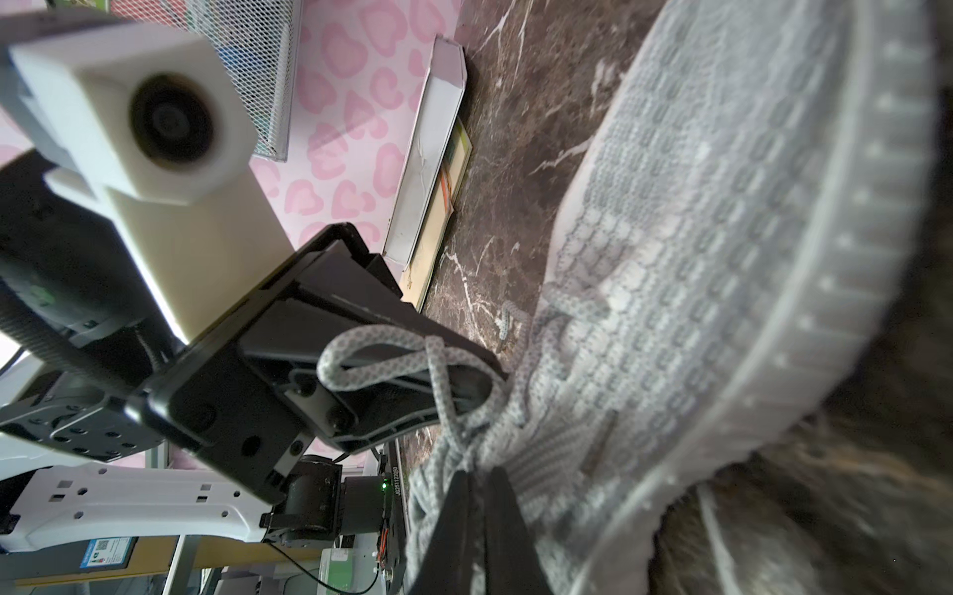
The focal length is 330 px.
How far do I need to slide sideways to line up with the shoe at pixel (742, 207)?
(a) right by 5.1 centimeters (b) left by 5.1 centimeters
(a) right by 5.1 centimeters
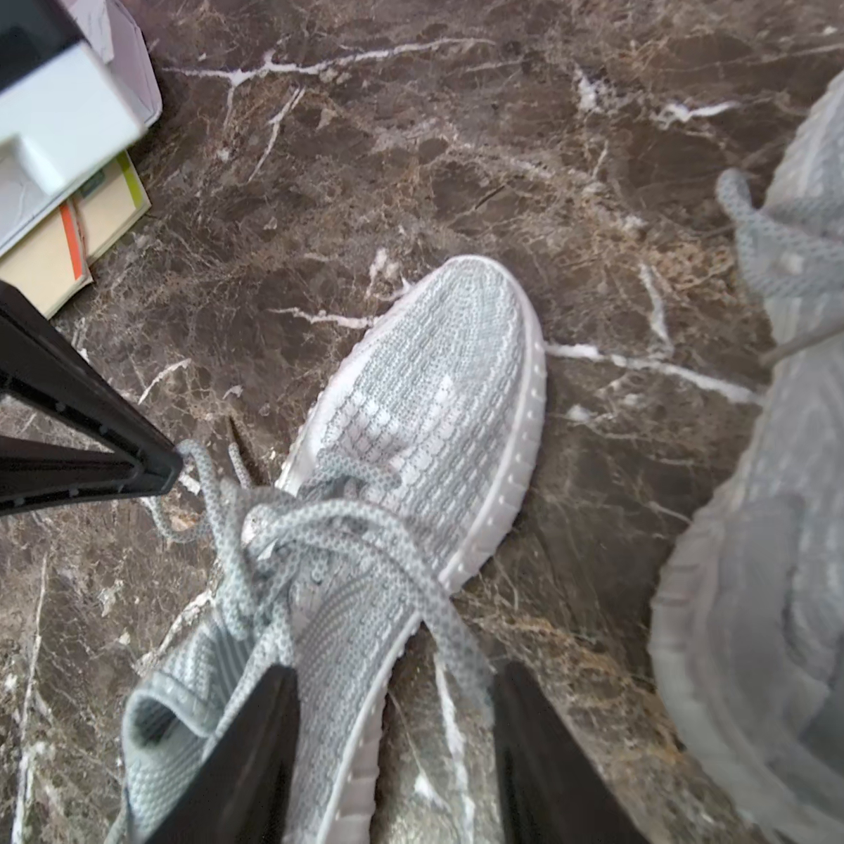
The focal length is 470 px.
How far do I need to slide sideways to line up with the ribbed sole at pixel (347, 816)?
Left by 1.3 centimeters.
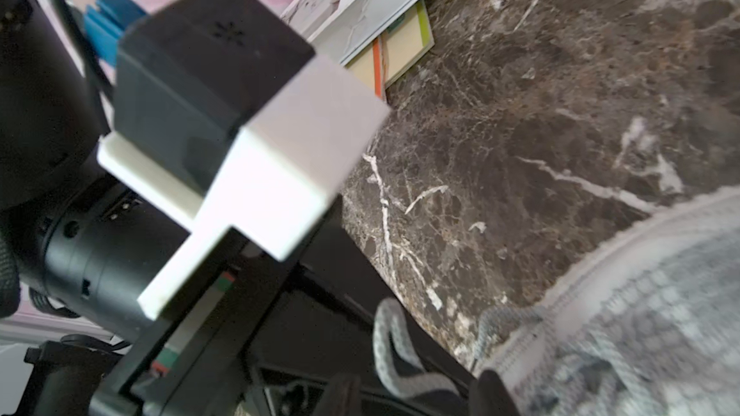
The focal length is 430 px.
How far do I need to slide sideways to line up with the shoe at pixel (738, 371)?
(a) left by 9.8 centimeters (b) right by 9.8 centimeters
(b) right by 9.8 centimeters
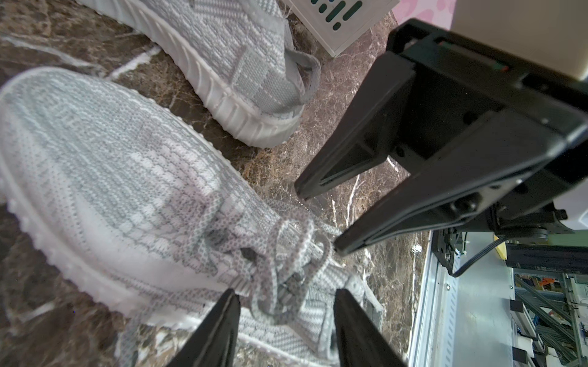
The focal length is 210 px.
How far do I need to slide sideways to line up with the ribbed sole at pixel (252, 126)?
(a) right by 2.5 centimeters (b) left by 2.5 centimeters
(b) left by 2.5 centimeters
